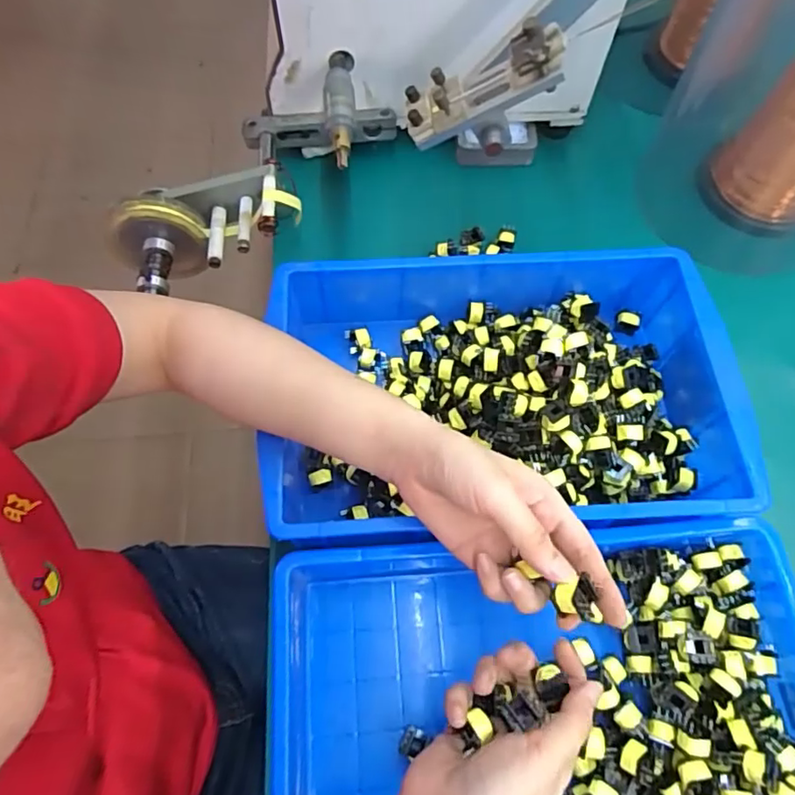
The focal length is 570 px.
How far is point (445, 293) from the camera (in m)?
0.428
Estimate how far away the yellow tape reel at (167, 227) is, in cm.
58.2
